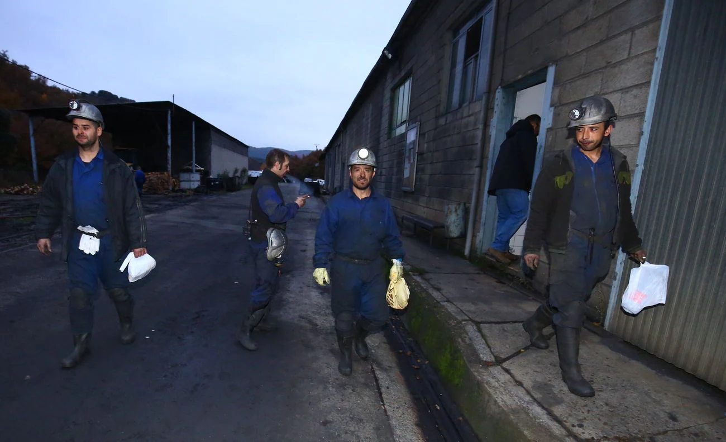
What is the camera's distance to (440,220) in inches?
304

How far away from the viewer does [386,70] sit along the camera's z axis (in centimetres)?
1391

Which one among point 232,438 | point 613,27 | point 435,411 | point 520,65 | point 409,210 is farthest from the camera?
point 409,210

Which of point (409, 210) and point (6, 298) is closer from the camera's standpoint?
point (6, 298)

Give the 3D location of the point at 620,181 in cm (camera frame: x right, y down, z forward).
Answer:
(174, -27, 246)

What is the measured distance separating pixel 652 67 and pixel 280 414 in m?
4.00

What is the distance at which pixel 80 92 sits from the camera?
868 inches

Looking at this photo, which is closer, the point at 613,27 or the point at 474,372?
the point at 474,372

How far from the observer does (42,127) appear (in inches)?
998

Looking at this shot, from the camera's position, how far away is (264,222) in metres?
3.38

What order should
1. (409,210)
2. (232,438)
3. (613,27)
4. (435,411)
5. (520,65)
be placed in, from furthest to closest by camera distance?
(409,210), (520,65), (613,27), (435,411), (232,438)

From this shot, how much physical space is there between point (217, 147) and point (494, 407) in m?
32.5

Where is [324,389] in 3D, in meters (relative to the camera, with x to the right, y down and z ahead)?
(-0.29, 1.28, 2.76)

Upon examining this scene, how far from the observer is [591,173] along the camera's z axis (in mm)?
2438

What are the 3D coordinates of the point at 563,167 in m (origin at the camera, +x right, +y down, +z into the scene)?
(1.36, -0.37, 2.47)

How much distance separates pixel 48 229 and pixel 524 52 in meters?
5.89

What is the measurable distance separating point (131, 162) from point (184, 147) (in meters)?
6.77

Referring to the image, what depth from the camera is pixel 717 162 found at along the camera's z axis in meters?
2.58

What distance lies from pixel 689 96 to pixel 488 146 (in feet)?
10.5

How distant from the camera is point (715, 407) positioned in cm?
230

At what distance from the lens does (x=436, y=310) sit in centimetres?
380

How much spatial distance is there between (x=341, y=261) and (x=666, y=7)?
10.9 ft
